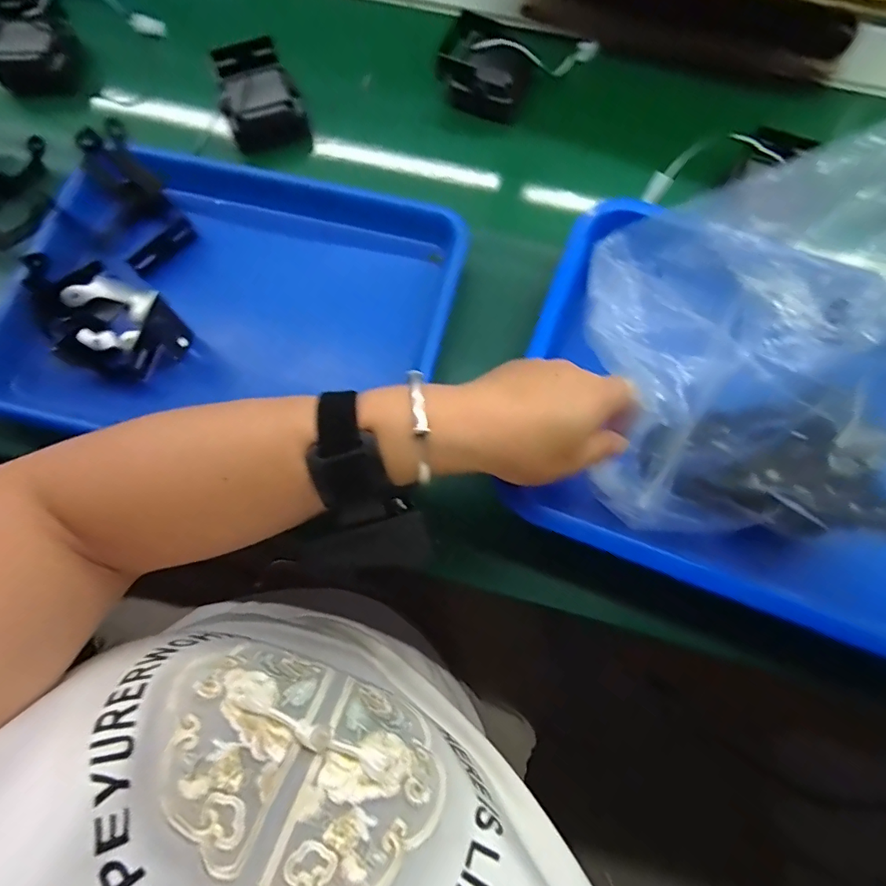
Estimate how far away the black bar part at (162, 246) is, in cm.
38.7
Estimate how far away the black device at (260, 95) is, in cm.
44.4
